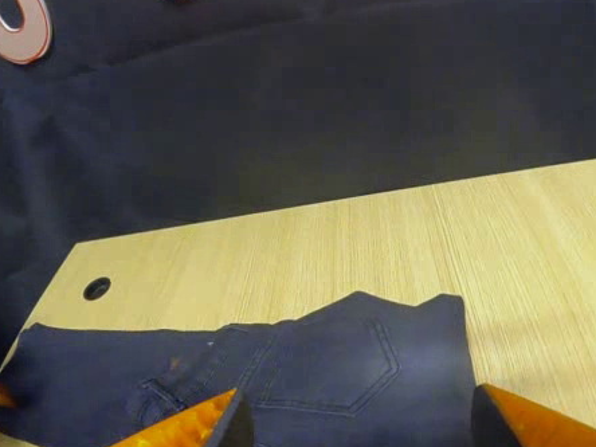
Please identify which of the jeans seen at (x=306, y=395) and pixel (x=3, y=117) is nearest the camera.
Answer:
Pretty sure it's the jeans seen at (x=306, y=395).
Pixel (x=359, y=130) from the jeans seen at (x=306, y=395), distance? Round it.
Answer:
Roughly 38 cm in a straight line.
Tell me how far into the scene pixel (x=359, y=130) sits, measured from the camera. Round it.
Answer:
About 56 cm from the camera.
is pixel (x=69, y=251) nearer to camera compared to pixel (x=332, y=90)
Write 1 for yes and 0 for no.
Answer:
0
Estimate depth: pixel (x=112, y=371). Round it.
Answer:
Close to 46 cm.
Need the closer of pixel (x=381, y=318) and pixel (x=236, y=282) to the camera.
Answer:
The nearer one is pixel (x=381, y=318).
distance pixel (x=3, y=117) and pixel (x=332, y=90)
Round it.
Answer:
approx 60 cm
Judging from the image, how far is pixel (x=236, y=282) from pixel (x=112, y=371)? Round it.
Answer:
approx 21 cm
